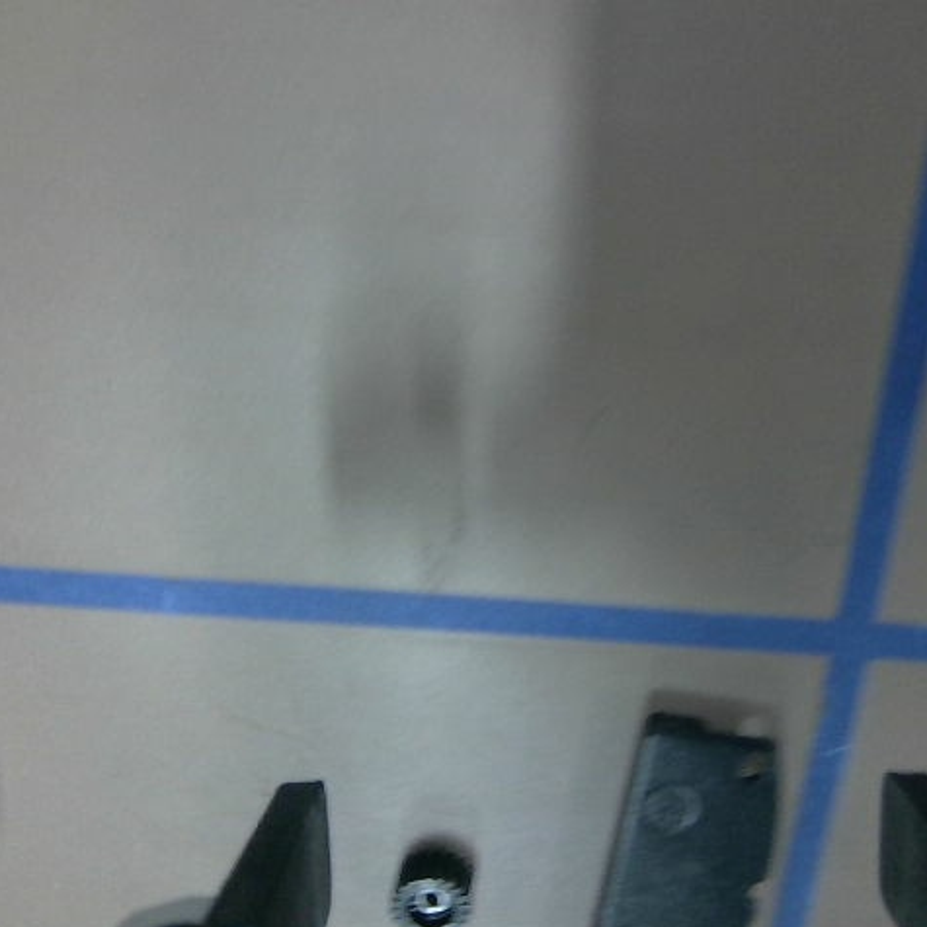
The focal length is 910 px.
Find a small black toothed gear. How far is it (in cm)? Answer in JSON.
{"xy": [434, 879], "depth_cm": 26.0}
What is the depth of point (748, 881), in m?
0.250
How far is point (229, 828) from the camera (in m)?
0.256
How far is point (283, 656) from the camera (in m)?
0.239
